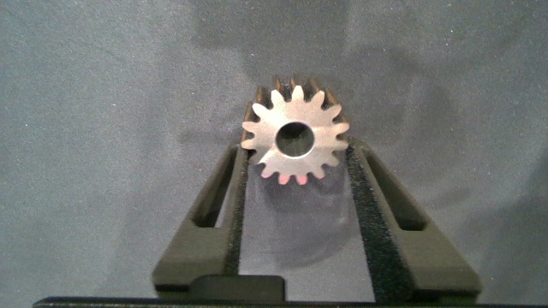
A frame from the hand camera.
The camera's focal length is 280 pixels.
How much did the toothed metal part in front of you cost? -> Can't tell from the photo.
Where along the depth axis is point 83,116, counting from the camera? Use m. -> 0.130
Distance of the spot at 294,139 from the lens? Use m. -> 0.126
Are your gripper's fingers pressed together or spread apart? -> Spread apart.
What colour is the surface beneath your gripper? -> The surface is grey.
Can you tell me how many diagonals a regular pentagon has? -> A regular pentagon has five diagonals.
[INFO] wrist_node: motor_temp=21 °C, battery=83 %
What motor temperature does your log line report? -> 21 °C.
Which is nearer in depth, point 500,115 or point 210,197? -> point 210,197
